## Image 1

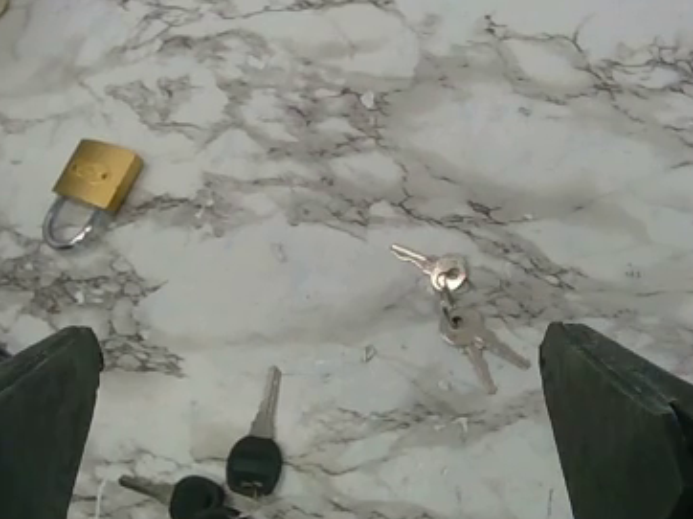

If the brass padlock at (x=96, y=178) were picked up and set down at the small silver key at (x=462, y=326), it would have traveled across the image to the right.
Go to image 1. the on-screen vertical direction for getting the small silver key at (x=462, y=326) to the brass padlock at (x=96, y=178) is up
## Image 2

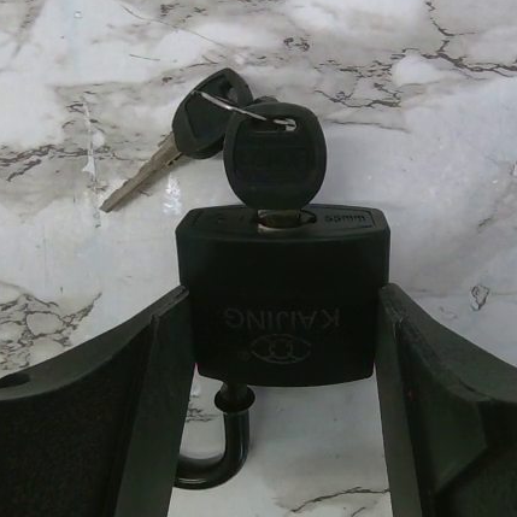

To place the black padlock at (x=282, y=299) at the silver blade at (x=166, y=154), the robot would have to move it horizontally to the left in the image.
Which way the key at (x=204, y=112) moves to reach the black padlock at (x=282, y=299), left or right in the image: right.
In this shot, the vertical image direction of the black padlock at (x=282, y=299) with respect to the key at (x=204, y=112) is down.
